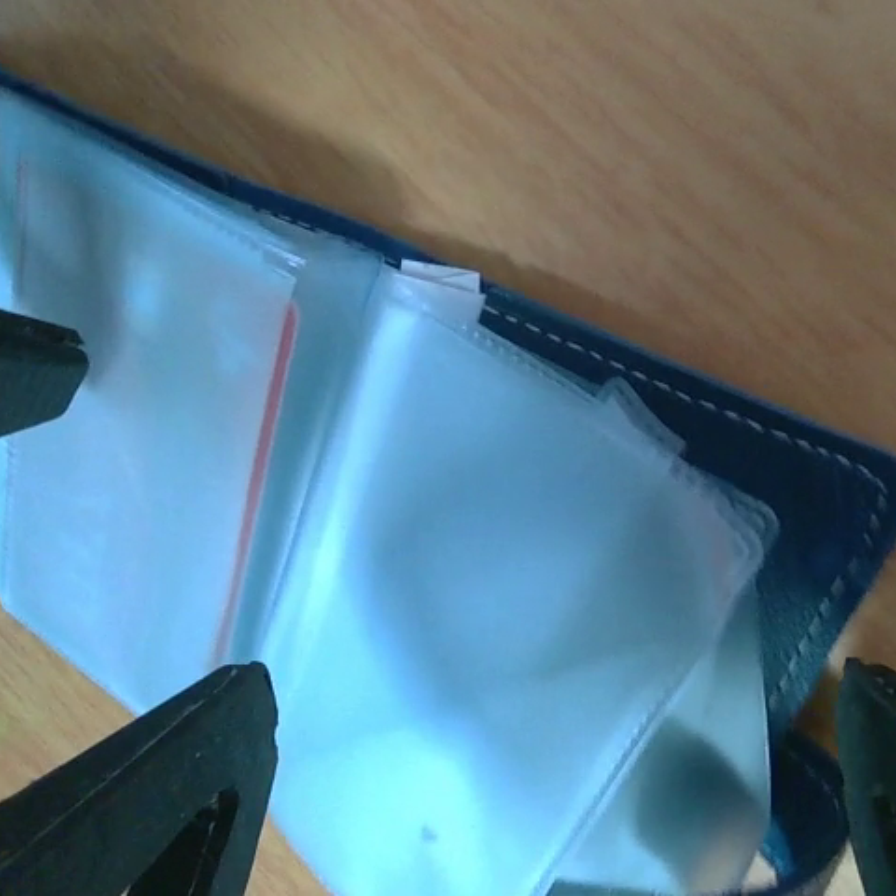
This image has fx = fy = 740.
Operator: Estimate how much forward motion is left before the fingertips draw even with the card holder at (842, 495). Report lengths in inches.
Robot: 0.3
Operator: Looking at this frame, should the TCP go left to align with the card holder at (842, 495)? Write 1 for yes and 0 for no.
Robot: 0
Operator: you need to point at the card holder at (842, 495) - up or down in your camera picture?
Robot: up
